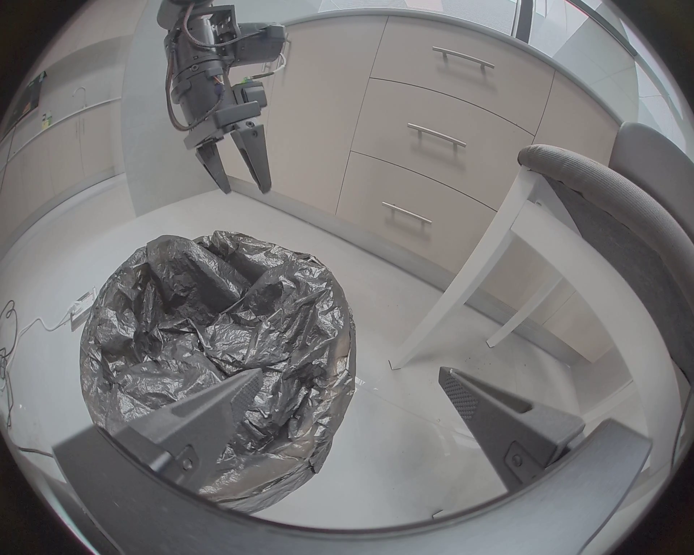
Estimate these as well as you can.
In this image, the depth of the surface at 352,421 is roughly 28.9 cm.
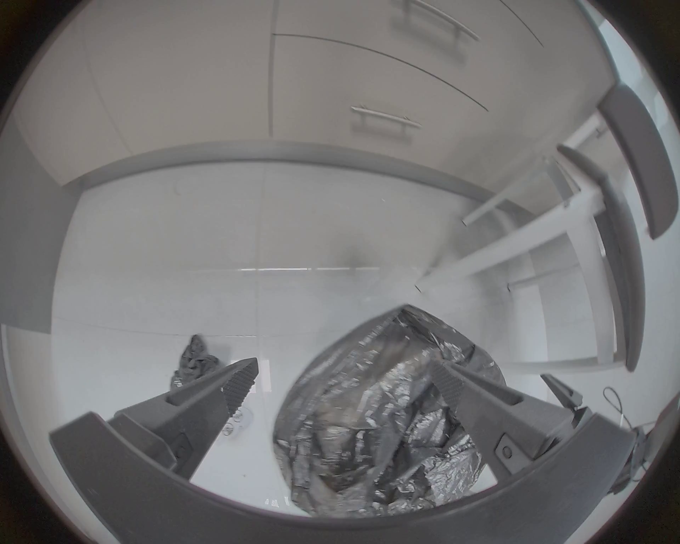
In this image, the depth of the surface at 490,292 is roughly 53.5 cm.
